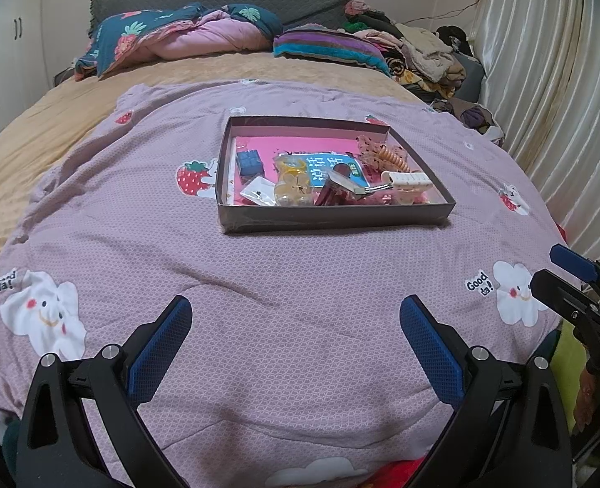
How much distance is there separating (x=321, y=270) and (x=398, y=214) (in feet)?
0.39

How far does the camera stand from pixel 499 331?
0.23 meters

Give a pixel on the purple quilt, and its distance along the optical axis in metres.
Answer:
[278, 280], 0.235 metres

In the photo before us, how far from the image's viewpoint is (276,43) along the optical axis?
94.7cm

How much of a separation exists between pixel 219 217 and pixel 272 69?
2.630 ft

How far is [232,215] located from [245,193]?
0.180ft

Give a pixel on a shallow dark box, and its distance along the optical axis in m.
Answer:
(336, 218), 0.272 m

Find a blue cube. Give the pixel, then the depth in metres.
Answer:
(250, 162), 0.307 metres

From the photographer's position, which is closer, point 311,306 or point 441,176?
point 311,306

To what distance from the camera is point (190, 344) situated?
0.18m

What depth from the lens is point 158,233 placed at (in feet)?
0.80

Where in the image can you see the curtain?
(553, 109)

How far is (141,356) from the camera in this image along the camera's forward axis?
64 millimetres

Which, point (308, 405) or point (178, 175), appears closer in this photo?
point (308, 405)

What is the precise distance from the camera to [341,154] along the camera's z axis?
0.40m

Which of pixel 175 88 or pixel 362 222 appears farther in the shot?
pixel 175 88

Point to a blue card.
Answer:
(329, 163)

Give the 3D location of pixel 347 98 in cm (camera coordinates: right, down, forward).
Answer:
(13.1, -39.5, 60.9)

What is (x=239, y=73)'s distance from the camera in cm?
70.6

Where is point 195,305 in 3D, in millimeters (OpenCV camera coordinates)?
(-90, 54, 205)

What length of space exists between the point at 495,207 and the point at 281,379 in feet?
1.53

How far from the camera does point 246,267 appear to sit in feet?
0.78
